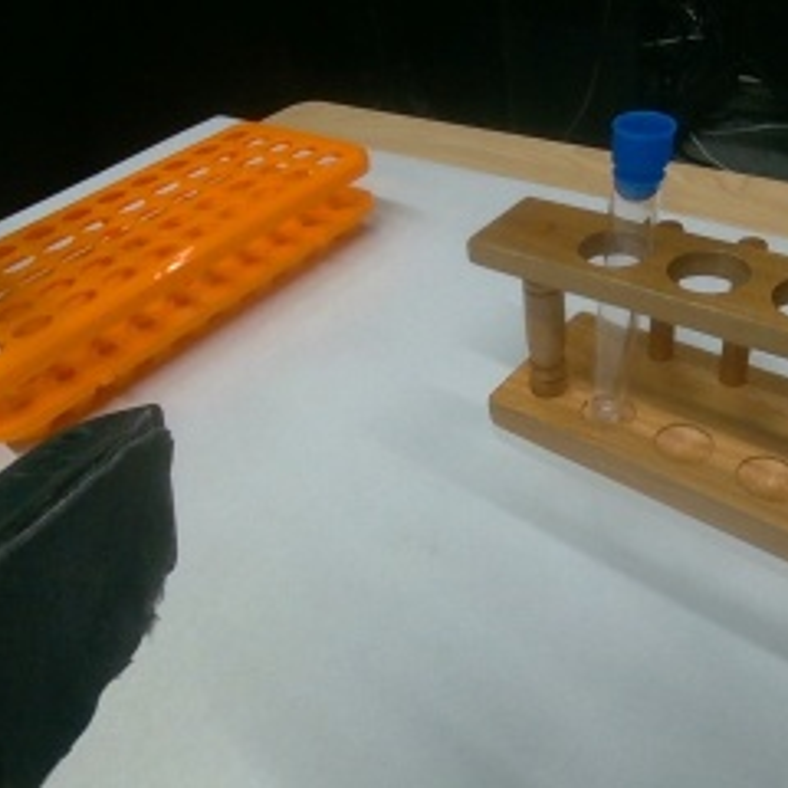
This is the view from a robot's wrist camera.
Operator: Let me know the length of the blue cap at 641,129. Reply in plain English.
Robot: I make the blue cap at 641,129 about 22 mm.
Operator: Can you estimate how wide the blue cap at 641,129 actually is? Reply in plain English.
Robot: Somewhere near 15 mm.
